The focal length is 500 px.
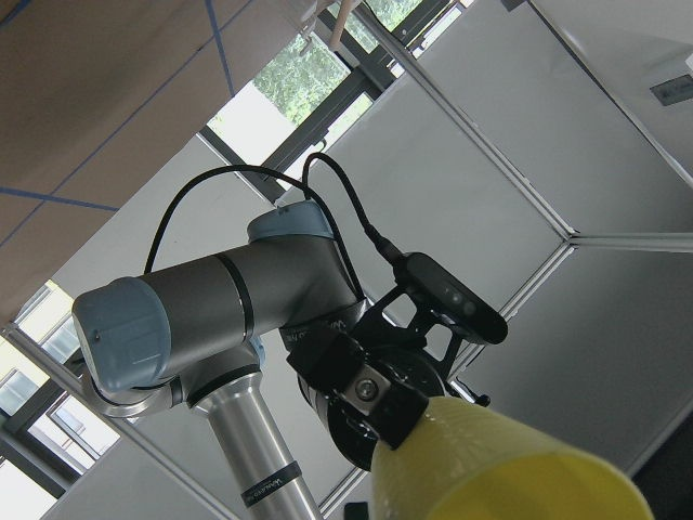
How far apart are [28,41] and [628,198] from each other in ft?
9.88

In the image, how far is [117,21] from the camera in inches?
23.58

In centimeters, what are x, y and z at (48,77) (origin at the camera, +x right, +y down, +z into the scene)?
(-34.3, -21.3, 57.5)

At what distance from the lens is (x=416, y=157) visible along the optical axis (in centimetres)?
262.9

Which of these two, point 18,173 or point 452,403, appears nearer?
point 452,403

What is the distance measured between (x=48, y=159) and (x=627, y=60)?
2715mm

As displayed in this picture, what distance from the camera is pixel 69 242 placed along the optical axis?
1.11m

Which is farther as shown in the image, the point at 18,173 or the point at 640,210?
the point at 640,210

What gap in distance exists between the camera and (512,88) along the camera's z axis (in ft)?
8.96

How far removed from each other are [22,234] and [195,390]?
0.50 m

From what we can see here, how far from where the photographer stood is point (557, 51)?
275.3cm

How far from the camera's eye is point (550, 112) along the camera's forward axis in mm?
2760

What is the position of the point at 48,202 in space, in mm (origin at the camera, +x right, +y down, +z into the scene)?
(-503, -102, 845)

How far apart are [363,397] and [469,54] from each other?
283.0 cm

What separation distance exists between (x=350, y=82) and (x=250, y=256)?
249.8 cm

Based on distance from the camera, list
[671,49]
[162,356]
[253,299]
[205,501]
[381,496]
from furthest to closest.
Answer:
[671,49]
[205,501]
[253,299]
[162,356]
[381,496]

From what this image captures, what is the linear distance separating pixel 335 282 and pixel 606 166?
2.83m

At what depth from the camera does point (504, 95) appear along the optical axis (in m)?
2.73

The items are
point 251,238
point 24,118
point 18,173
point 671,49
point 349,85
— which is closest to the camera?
point 251,238

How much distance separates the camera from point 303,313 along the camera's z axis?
1.460 feet

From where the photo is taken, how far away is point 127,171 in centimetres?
104.9

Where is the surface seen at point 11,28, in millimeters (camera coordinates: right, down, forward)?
(-315, -220, 469)

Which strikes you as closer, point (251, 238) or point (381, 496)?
point (381, 496)
